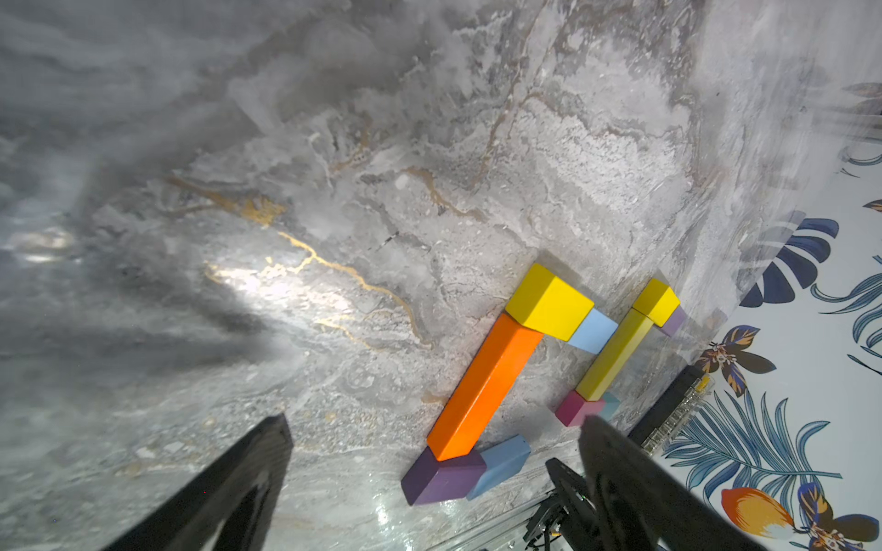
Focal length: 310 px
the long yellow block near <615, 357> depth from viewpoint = 0.277 metres
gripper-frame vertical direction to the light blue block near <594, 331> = Down
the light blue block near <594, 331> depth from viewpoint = 0.213 metres
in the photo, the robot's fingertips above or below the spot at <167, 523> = Above
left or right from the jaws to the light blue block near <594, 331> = Right
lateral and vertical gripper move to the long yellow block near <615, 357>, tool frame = Right: 0.163 metres; down: 0.109 metres
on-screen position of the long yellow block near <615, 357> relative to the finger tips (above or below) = Above
